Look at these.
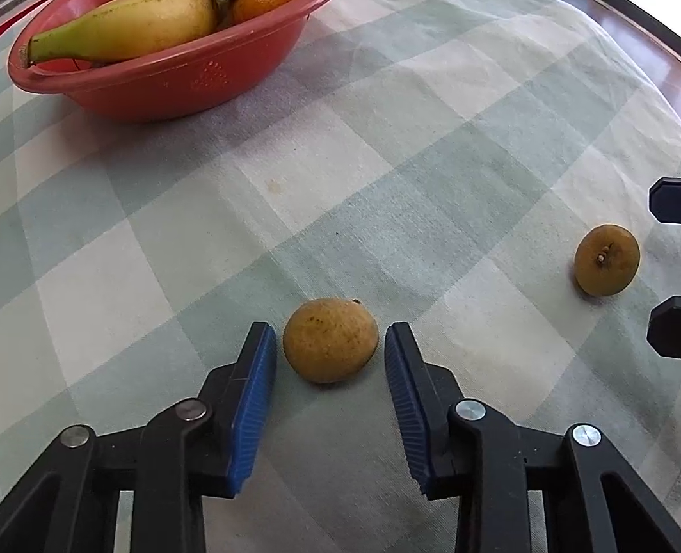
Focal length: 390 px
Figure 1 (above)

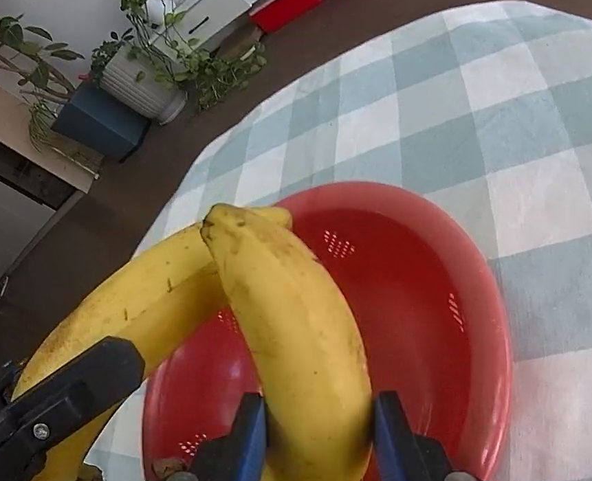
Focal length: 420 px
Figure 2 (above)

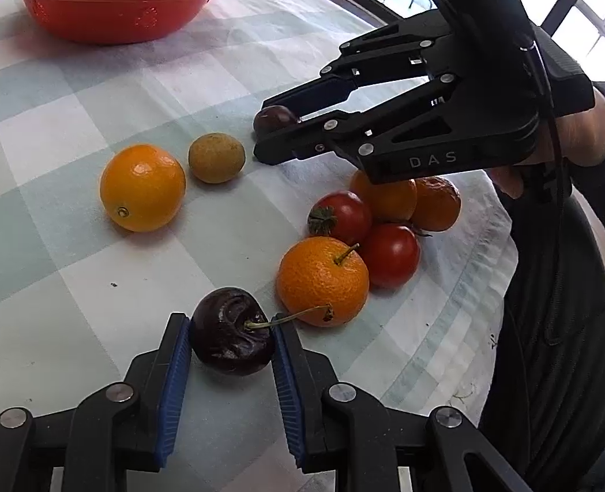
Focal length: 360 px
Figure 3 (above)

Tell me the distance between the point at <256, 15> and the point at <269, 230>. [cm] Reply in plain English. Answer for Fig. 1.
The actual distance between the point at <256, 15> and the point at <269, 230> is close to 10.0 centimeters.
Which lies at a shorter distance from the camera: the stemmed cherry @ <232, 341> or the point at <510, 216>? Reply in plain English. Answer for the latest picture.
Of the stemmed cherry @ <232, 341> and the point at <510, 216>, the one in front from the camera's view is the stemmed cherry @ <232, 341>.
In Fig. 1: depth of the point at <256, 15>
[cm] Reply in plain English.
The point at <256, 15> sits 14.7 centimeters from the camera.
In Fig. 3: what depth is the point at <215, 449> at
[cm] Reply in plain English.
The camera is separated from the point at <215, 449> by 11.3 centimeters.
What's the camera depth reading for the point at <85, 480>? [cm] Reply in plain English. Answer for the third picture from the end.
From where the picture was taken, the point at <85, 480> is about 5.5 centimeters away.
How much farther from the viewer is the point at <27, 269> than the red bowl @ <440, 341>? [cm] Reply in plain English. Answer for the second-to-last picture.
The point at <27, 269> sits deeper in the scene than the red bowl @ <440, 341>, by 337.4 centimeters.
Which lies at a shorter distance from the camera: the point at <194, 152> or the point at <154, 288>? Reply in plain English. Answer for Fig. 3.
Depth-wise, of the point at <194, 152> and the point at <154, 288>, the nearer is the point at <154, 288>.
